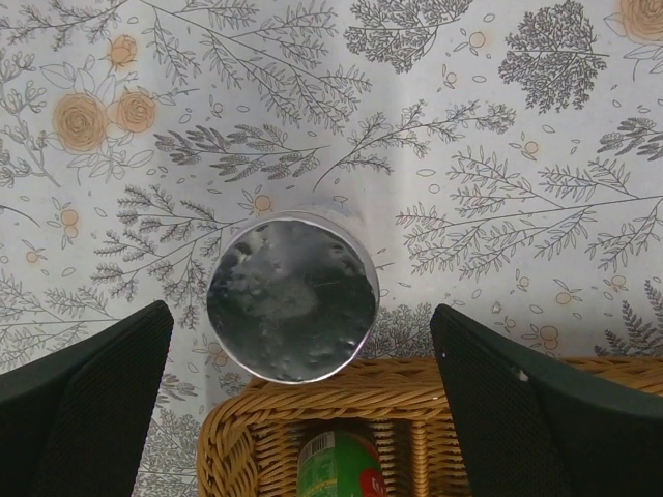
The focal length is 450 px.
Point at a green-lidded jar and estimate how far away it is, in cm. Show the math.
Position in the image: (338, 461)
Edge pixels: (298, 459), (378, 459)
Size in the image = 378 - 298 = 80 px
Actual size ≈ 4.8 cm
Depth = focal length · actual size / size in the image = 450 · 4.8 / 80 = 27.0 cm
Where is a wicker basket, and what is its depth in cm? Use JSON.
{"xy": [387, 392], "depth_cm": 23.6}
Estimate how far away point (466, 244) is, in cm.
28.2
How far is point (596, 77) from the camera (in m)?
0.260
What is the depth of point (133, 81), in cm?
29.2
